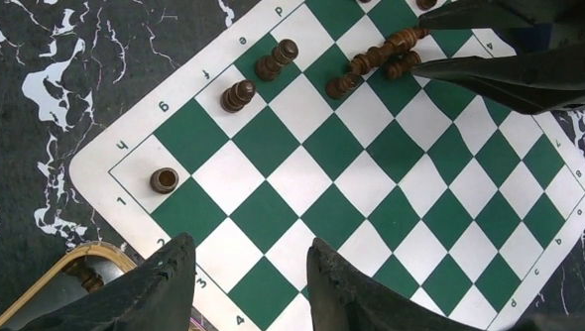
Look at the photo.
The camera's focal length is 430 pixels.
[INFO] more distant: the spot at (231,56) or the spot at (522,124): The spot at (522,124)
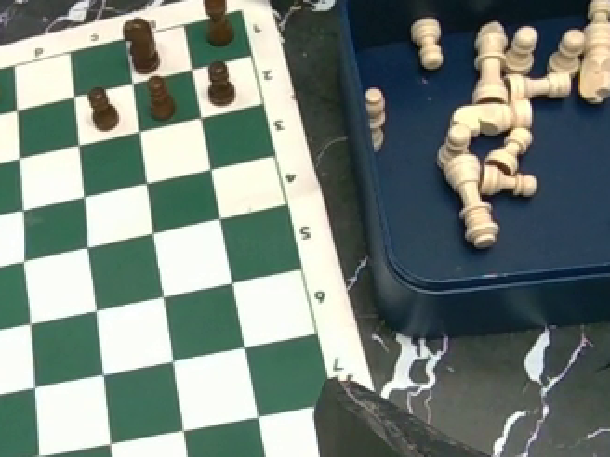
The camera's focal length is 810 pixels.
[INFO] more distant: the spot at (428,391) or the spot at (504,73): The spot at (504,73)
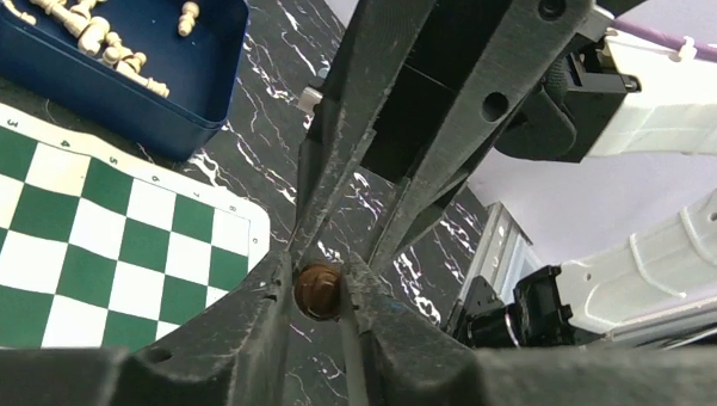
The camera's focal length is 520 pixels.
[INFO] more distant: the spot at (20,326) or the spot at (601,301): The spot at (601,301)
